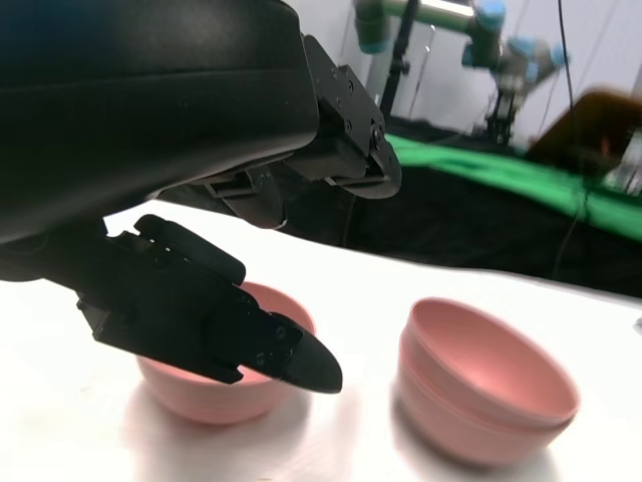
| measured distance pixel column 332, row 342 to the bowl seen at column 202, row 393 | 16.4 cm |
